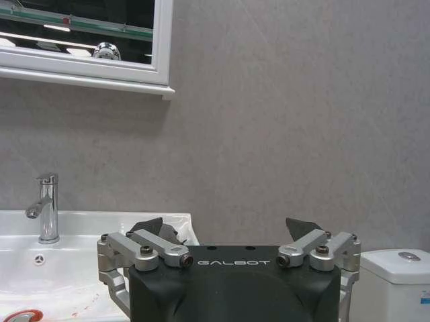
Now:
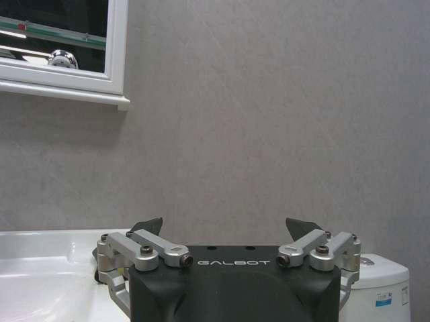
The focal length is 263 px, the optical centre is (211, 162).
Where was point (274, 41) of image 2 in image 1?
[318, 25]
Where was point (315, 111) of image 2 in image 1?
[360, 99]
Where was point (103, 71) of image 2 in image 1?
[149, 62]
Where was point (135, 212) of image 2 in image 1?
[177, 197]
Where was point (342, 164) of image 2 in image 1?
[388, 154]
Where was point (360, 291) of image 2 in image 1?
[403, 287]
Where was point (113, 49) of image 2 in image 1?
[159, 41]
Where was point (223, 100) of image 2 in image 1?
[264, 89]
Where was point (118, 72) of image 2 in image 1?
[164, 63]
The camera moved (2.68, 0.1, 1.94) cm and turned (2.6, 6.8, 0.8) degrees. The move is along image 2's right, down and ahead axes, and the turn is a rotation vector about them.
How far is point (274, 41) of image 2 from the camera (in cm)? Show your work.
Same point in image 1: (318, 25)
Lens distortion: small
Corrected for the turn = (318, 25) rotated by (-2.6, -6.8, -0.8) degrees = (280, 44)
Shift in x = 280 − 274 = 6 px, too small to triangulate
Depth by eye ≈ 94.1 cm
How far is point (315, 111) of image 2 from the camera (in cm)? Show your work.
Same point in image 1: (360, 99)
Lens distortion: small
Corrected for the turn = (360, 99) rotated by (-2.6, -6.8, -0.8) degrees = (319, 113)
Shift in x = 319 − 315 = 4 px, too small to triangulate
Depth by eye ≈ 101.5 cm
